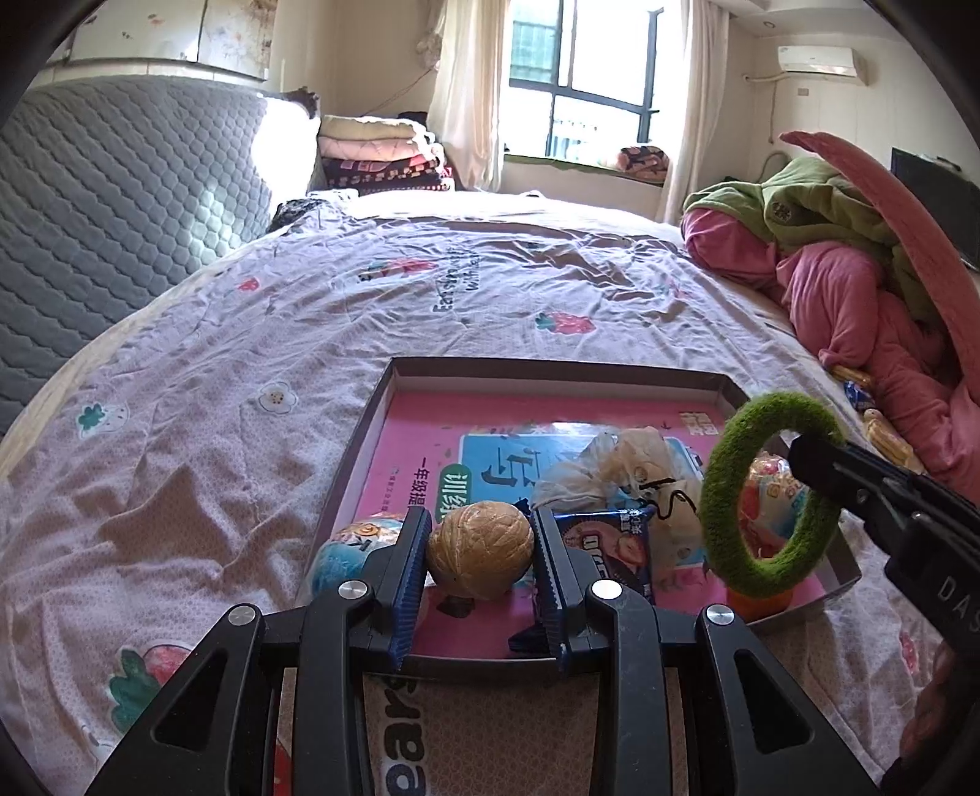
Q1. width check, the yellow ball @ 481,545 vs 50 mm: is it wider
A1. No

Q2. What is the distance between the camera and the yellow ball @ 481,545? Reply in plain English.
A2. The estimated depth of the yellow ball @ 481,545 from the camera is 9.7 cm.

